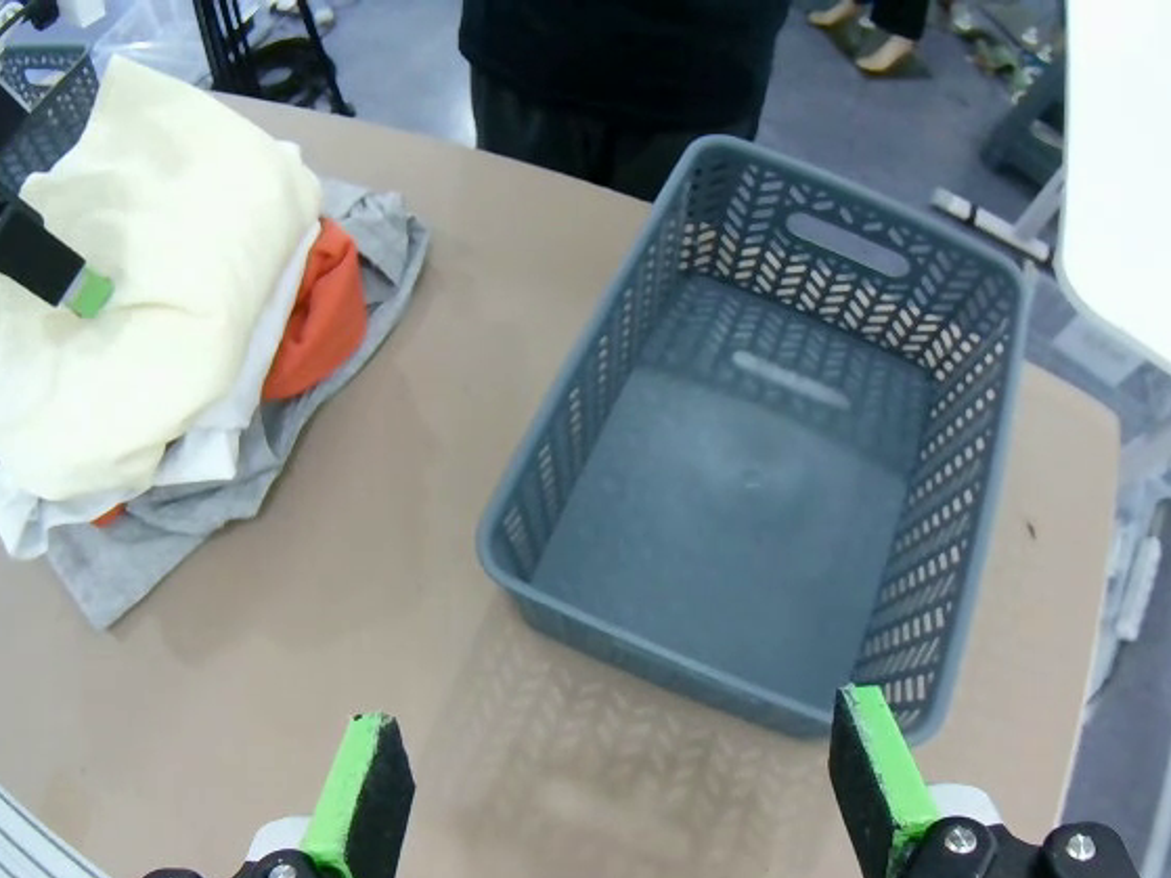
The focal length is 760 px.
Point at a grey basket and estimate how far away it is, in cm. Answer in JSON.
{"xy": [742, 508], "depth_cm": 47.0}
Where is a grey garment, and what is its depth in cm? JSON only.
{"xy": [109, 566], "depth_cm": 40.1}
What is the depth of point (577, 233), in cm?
53.5
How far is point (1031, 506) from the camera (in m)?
0.495
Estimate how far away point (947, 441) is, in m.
0.443
